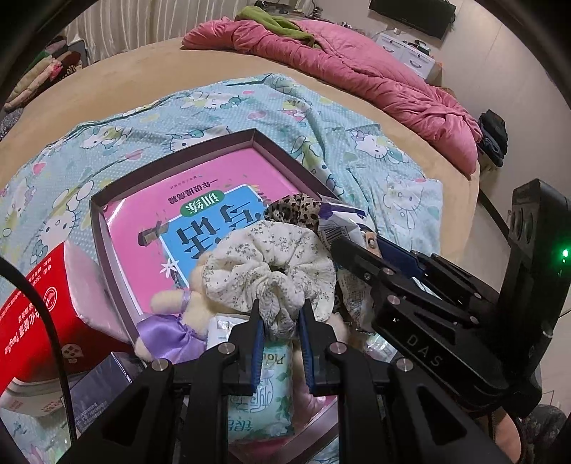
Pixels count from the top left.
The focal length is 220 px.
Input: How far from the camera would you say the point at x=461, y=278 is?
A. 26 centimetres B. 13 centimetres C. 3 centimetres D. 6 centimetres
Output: B. 13 centimetres
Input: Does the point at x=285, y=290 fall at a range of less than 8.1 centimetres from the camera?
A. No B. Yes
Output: A. No
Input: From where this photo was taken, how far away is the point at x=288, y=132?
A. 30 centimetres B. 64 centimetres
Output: A. 30 centimetres
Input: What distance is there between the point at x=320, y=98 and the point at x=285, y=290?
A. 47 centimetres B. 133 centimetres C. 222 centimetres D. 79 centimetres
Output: A. 47 centimetres
